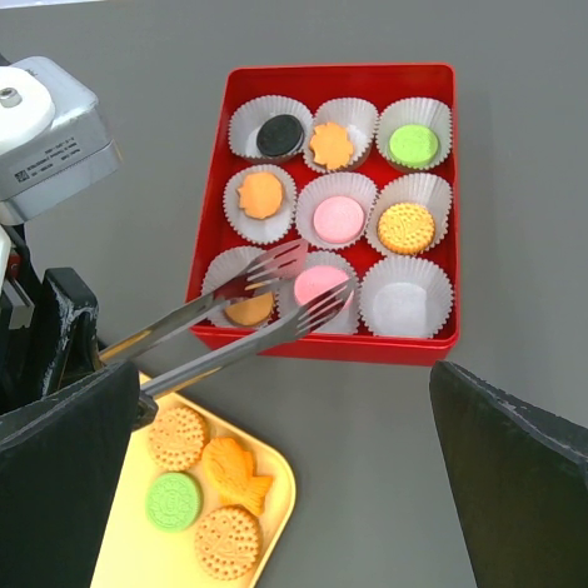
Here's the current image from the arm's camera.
- So in this frame, is the gripper off to the right or the left of the scalloped orange cookie @ (177,432)?
- Right
- which way does the flower-shaped orange cookie @ (333,149) need to move to get to the round orange cookie @ (227,534)? left or right?
- Left
- in this photo, which way does the round orange cookie @ (227,534) have to slide to end up at the red box @ (383,84): right or left?
- Right
- Does a forward move of 9 in take the gripper's fingertips past the flower-shaped orange cookie @ (333,149)? Yes or no?
- No
- The scalloped orange cookie @ (177,432) is the goal: which vertical direction on screen gets the red box @ (383,84) there?
- Down
